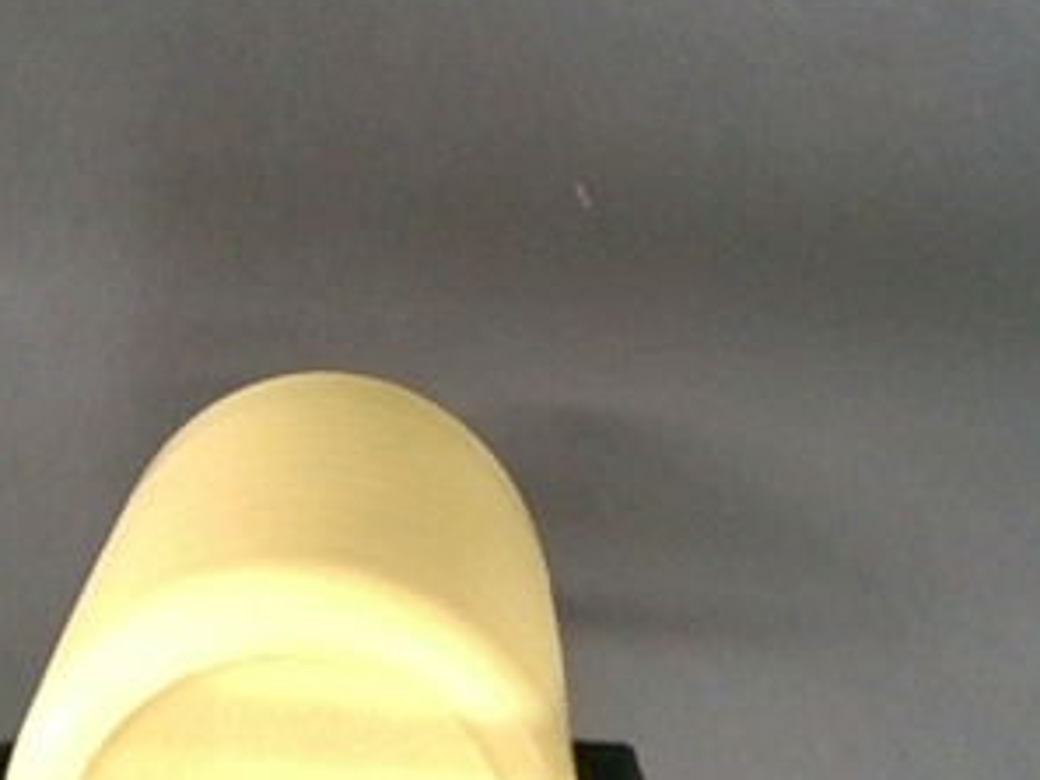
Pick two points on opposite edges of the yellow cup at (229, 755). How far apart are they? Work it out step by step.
Actual span ~ 5.5 cm
Opposite edges: (15, 755), (569, 755)
Span in the image = 569 - 15 = 554 px
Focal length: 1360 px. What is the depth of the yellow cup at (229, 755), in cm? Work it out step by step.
Depth = focal length * actual span / span in the image = 1360 * 5.5 / 554 = 13.5 cm
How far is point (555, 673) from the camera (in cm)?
14.9
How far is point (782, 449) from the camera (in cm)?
27.1
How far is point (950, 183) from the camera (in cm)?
26.5
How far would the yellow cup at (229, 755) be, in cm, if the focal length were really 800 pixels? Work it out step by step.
Depth = focal length * actual span / span in the image = 800 * 5.5 / 554 = 7.9 cm
